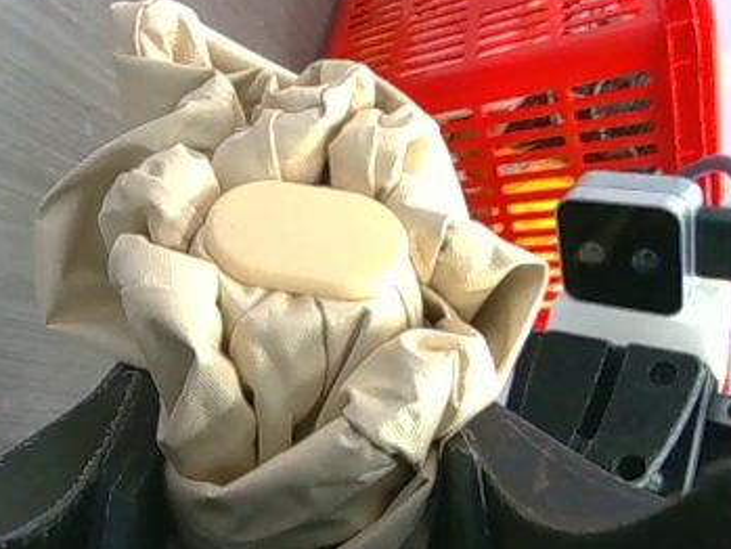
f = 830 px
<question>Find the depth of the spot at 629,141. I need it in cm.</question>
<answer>47.2</answer>
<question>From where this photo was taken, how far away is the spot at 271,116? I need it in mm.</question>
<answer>112</answer>
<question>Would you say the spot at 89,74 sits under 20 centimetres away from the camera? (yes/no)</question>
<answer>no</answer>
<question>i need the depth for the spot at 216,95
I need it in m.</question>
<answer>0.115</answer>
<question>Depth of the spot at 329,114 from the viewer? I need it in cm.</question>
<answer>11.5</answer>
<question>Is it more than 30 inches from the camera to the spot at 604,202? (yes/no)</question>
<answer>no</answer>
